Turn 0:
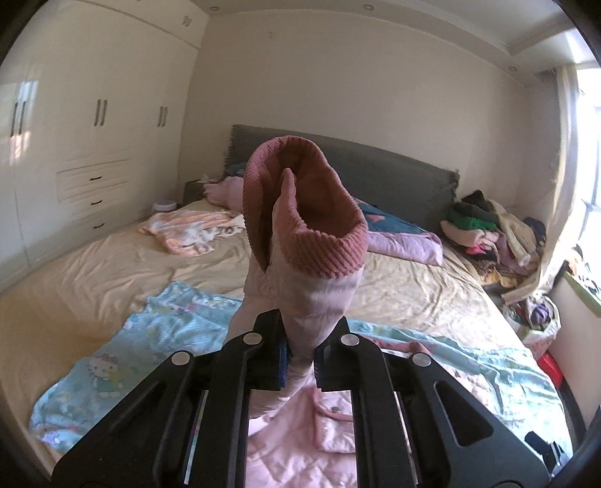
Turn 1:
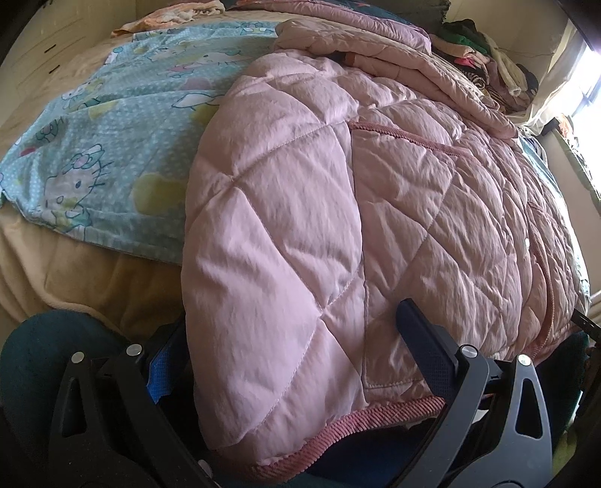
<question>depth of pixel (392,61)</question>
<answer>about 0.21 m</answer>
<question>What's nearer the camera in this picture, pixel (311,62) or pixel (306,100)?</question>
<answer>pixel (306,100)</answer>
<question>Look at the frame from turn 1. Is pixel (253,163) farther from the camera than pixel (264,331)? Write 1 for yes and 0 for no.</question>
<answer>1</answer>
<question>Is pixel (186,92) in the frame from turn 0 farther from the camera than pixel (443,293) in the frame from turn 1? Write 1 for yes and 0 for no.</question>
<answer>1</answer>
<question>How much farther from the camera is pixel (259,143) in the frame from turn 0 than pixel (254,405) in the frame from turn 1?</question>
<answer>1.85 m</answer>
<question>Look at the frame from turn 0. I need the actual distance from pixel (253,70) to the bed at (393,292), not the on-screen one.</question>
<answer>about 2.37 m</answer>
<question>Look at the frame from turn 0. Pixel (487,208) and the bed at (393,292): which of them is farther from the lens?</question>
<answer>pixel (487,208)</answer>
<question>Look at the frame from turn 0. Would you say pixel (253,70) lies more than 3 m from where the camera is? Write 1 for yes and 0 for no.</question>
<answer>0</answer>
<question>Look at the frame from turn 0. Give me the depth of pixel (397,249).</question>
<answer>about 1.19 m</answer>
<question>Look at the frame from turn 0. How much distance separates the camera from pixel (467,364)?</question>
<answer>about 0.47 m</answer>
